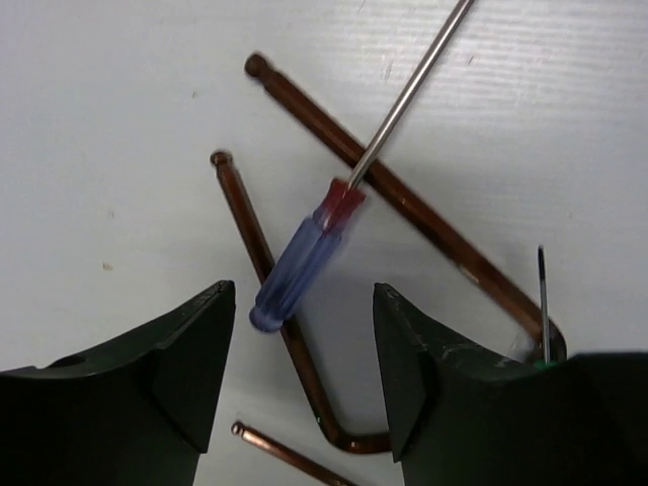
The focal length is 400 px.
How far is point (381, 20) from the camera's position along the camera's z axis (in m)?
0.144

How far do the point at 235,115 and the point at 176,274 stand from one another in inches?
3.27

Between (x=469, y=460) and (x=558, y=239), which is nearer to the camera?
(x=469, y=460)

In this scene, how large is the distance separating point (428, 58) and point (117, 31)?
0.131 m

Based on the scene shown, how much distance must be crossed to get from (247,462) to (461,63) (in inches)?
8.74

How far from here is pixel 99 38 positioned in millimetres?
173

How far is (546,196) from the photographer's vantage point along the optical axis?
14.7cm

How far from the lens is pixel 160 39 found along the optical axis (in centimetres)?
16.6

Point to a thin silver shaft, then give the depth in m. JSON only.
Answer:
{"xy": [390, 122], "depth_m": 0.151}

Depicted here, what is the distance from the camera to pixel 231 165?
171mm

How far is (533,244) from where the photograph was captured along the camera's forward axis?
0.502 ft

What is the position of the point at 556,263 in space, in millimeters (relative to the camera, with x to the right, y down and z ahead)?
(93, 7, 153)

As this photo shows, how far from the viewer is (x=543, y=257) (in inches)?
6.01

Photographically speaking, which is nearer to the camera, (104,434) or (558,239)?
(104,434)

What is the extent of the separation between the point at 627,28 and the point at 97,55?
0.204 metres

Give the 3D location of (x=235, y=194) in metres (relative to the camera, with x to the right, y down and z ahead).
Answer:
(-0.035, -0.022, 0.172)

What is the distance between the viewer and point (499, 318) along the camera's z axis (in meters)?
0.164
